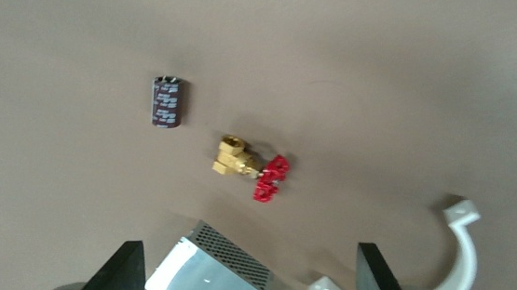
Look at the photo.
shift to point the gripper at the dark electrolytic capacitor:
9.2 centimetres to the left and 8.2 centimetres up
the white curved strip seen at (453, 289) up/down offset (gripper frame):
12.5 centimetres down
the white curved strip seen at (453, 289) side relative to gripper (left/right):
right
